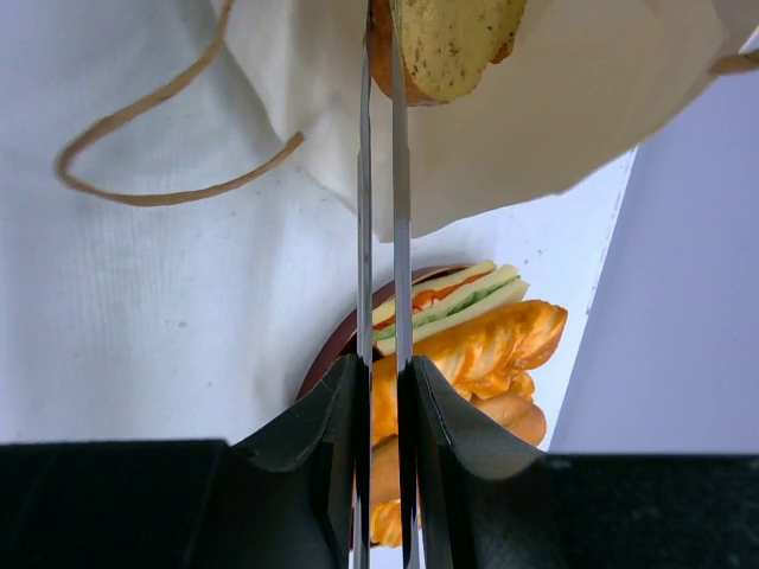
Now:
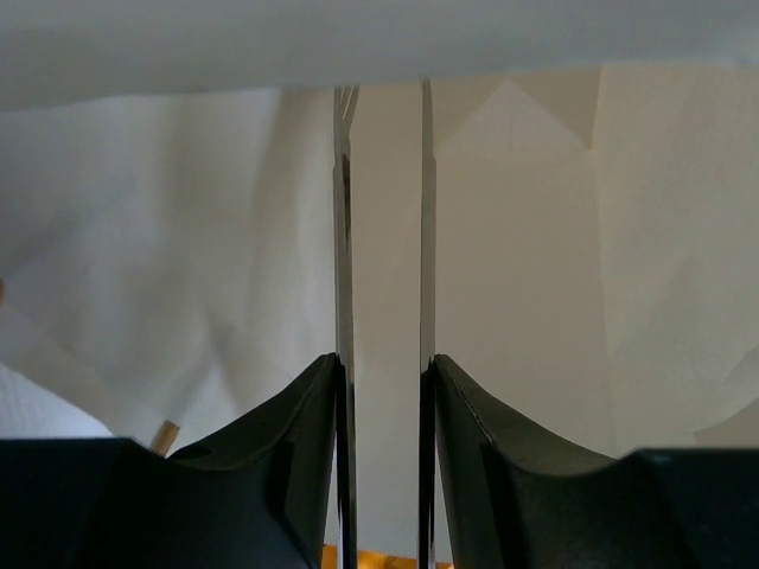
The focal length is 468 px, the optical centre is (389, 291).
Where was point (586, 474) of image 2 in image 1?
on the gripper
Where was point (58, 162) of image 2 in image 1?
out of view
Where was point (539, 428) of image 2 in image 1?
on the gripper
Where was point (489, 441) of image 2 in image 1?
on the gripper
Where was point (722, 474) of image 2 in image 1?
on the gripper
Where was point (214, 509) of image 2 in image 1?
on the gripper
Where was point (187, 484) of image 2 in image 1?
on the gripper
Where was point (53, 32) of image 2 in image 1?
out of view
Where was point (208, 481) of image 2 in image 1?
on the gripper
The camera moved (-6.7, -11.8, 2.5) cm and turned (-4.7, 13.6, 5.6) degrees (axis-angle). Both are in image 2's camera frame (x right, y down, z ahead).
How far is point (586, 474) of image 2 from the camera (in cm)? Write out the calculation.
In image 1: it moves with the camera, so can't triangulate
Estimated depth ≈ 4.1 cm
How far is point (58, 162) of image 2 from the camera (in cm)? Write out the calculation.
In image 1: out of view, so can't triangulate
Estimated depth ≈ 14.7 cm
